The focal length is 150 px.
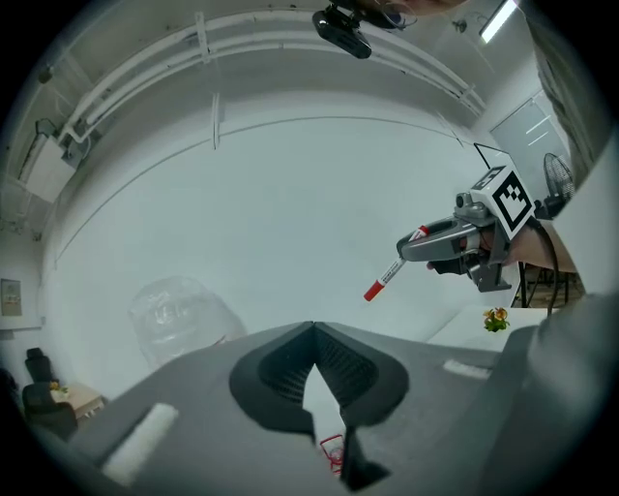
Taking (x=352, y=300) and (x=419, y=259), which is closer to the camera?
(x=419, y=259)

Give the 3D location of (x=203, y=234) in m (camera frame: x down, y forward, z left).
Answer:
(-0.053, 0.520, 0.440)

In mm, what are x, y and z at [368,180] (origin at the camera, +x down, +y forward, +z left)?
(-337, 666, -292)

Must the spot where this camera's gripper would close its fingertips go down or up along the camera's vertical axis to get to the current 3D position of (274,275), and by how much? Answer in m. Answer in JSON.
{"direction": "down", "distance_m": 0.052}

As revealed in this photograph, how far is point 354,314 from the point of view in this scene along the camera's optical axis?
0.549 metres

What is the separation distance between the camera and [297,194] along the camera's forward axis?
602mm

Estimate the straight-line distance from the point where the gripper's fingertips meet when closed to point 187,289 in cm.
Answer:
42.1

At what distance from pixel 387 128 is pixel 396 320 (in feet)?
3.907

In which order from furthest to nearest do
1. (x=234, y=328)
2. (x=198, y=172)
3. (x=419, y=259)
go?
(x=198, y=172), (x=234, y=328), (x=419, y=259)

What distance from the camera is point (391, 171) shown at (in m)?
0.701

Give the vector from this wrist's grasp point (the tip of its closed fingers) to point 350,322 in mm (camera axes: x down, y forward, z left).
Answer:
(247, 431, -153)

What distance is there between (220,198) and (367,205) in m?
0.659

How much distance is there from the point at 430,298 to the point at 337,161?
0.853 m

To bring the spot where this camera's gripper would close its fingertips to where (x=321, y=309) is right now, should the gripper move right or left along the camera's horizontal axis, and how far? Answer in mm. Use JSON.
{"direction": "right", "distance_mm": 34}

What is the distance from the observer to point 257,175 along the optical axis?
593 mm

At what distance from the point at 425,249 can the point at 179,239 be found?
78.4cm

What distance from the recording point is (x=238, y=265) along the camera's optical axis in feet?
1.714

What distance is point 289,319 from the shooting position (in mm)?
515

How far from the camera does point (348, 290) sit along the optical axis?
0.564 m

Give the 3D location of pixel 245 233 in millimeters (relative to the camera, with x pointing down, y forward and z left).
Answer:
(-55, 546, 259)

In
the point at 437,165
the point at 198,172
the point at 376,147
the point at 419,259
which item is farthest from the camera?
the point at 437,165

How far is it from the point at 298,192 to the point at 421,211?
2.208 ft

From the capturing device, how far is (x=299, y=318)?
20.48 inches

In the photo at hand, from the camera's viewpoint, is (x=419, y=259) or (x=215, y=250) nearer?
(x=419, y=259)

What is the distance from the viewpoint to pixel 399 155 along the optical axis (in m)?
0.741

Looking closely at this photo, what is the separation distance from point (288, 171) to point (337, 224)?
1.062ft

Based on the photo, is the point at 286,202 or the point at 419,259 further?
the point at 286,202
